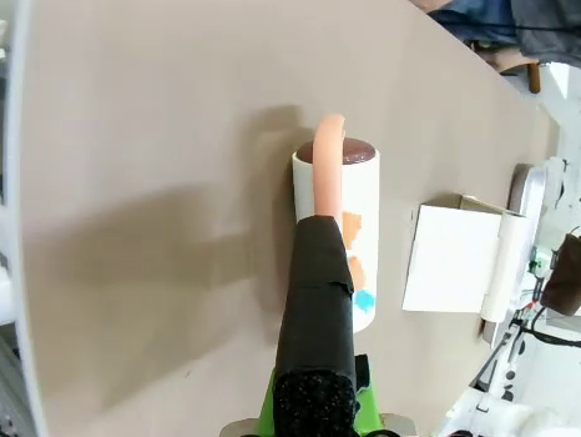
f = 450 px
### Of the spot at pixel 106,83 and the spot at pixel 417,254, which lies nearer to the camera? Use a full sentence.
The spot at pixel 106,83 and the spot at pixel 417,254 differ in depth, and the closer of them is the spot at pixel 106,83.

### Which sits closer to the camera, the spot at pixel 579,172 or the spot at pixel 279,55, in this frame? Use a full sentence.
Checking the spot at pixel 579,172 against the spot at pixel 279,55, the one with less depth is the spot at pixel 279,55.

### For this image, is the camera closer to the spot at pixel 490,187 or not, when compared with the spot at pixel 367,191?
no

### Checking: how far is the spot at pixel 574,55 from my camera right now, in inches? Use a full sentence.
From the lens, the spot at pixel 574,55 is about 22.1 inches away.

